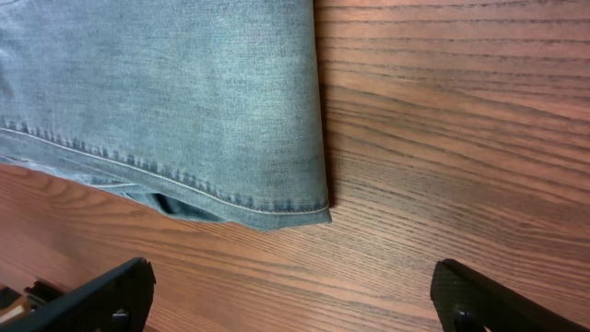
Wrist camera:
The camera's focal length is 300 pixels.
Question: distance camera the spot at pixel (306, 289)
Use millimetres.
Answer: 266 millimetres

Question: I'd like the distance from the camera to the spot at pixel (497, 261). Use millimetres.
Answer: 196 millimetres

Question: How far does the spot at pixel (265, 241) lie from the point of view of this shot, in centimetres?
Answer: 26.4 centimetres

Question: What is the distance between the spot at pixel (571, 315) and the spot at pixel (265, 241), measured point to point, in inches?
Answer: 8.6 inches

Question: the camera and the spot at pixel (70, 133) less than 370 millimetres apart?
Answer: yep

